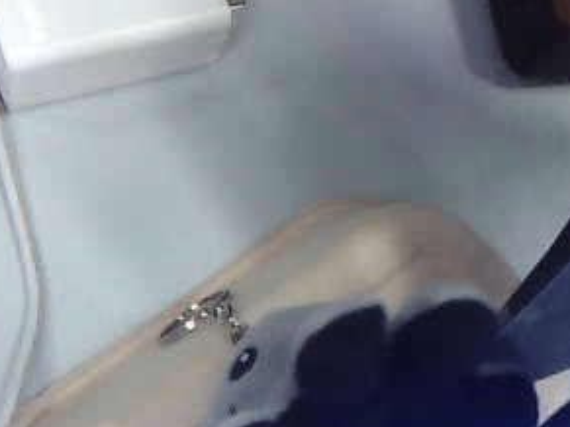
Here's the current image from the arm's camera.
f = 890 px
### What's farther from the viewpoint: pixel (51, 306) or pixel (459, 183)?
pixel (459, 183)

### How far are pixel (179, 237) and pixel (533, 394) from each other? Roughly is fine.
about 13 centimetres

### Give the 3D distance separating the white charger at (96, 0) and pixel (467, 100). Roughly is fine.
about 14 centimetres

### How far away does the white charger at (96, 0) sit from the point where this was shot? Roughly is fine.
about 27 centimetres

### What's farther from the viewpoint: pixel (132, 359) or pixel (533, 394)?
pixel (132, 359)

### Which one is more distant from the lens: pixel (179, 237) or pixel (467, 100)?
pixel (467, 100)

### Estimate the camera's range to pixel (333, 239). Roughly is fine.
about 25 centimetres

